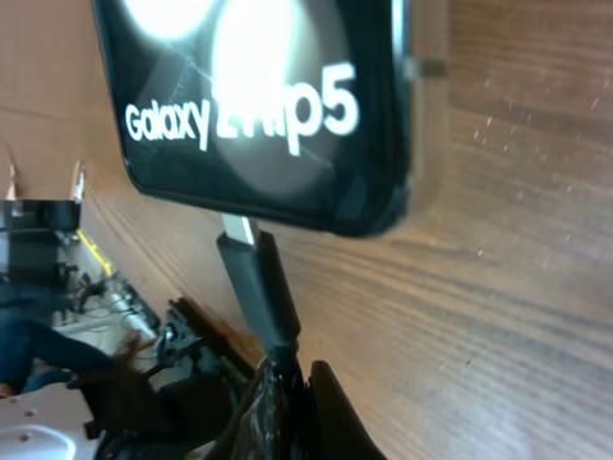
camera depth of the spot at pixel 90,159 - 74.8 cm
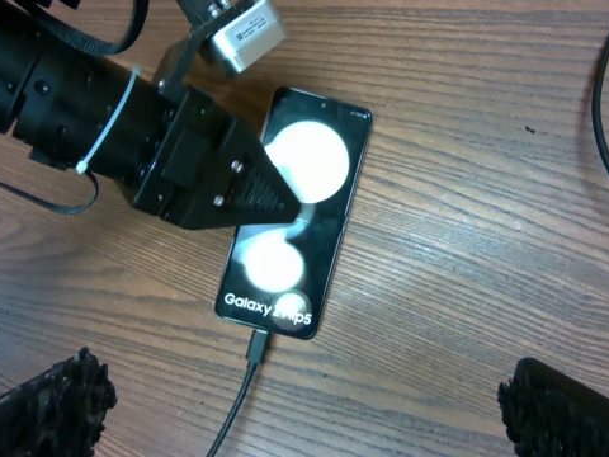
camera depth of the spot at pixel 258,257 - 28.7 cm
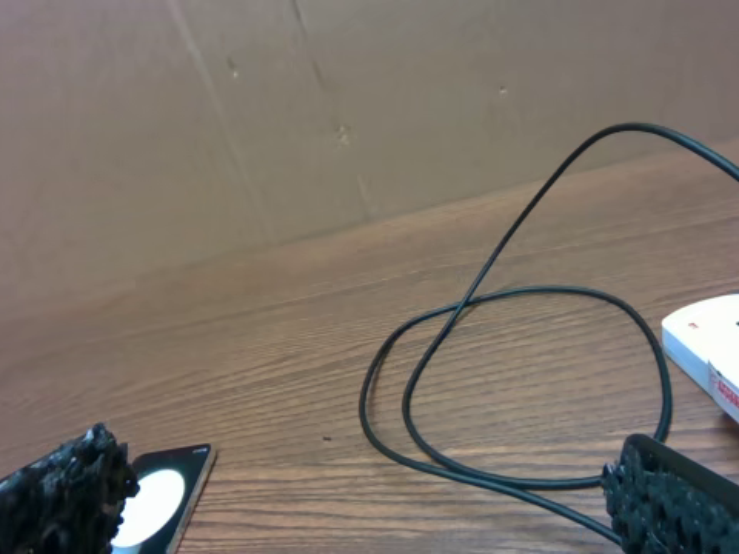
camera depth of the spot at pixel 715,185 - 45.4 cm
